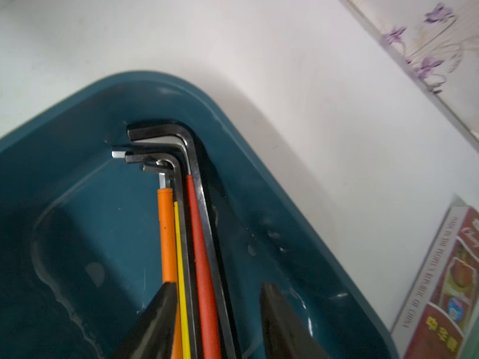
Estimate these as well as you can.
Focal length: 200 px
pre-approach end effector alignment for the hex key at (163, 130) (inches)	1 to the left; 2 up
the hex key at (163, 130) distance along gripper axis (inches)	3
